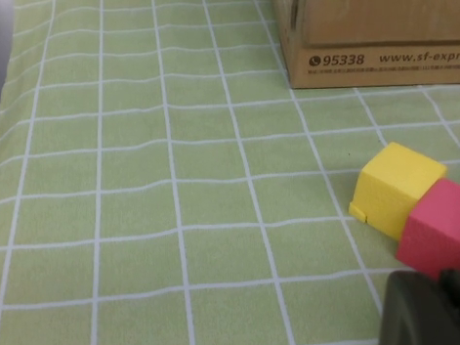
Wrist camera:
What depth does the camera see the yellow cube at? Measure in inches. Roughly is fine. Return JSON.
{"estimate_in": 13}

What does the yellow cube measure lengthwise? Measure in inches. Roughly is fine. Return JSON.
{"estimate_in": 2}

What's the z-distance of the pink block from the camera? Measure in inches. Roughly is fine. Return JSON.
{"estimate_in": 12}

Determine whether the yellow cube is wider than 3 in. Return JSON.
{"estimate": false}

